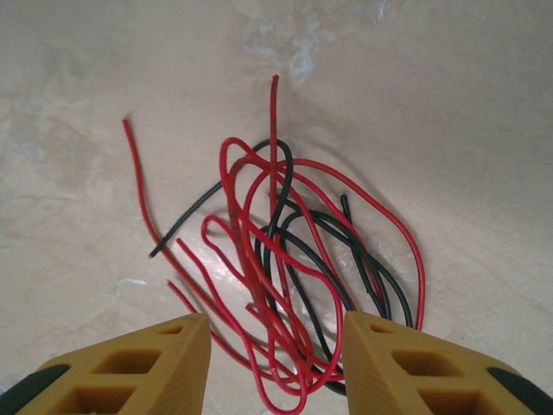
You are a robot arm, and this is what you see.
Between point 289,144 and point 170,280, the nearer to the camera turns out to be point 289,144.
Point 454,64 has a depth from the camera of 6.2 inches.
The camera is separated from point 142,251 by 8.5 inches.
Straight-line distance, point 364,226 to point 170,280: 4.8 inches.
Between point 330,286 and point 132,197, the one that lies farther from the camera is point 132,197.
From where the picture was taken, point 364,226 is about 7.0 inches away.
